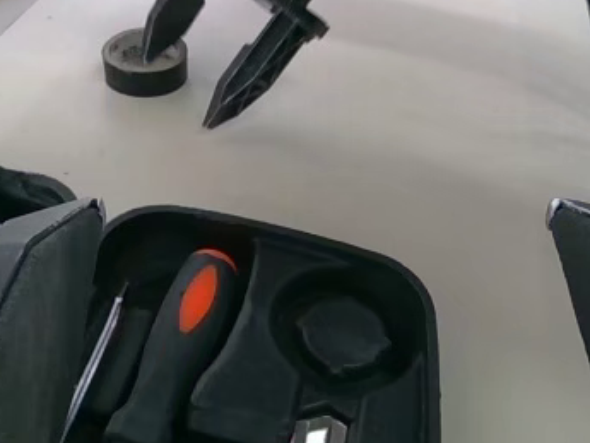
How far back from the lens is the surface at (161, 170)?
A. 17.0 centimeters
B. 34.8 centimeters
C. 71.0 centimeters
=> B
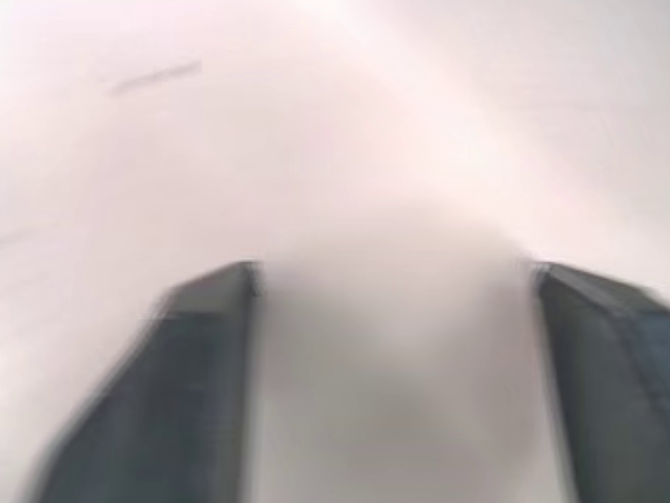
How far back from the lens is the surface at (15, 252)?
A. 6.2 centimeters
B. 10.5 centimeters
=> B
